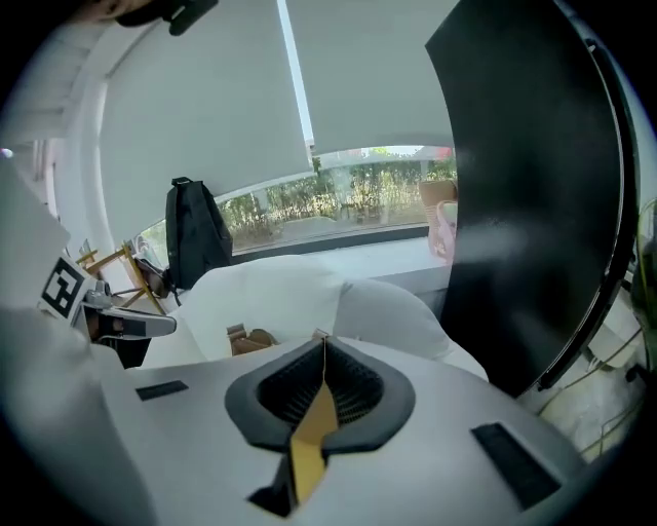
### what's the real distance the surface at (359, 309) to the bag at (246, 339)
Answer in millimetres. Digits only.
236

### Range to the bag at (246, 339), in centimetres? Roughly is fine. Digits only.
26

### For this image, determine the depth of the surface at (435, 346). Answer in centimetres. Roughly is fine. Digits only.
24

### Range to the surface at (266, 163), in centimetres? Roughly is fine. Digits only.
56

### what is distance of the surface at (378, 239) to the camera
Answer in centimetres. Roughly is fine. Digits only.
71

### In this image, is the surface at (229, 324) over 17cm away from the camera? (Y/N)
Y.

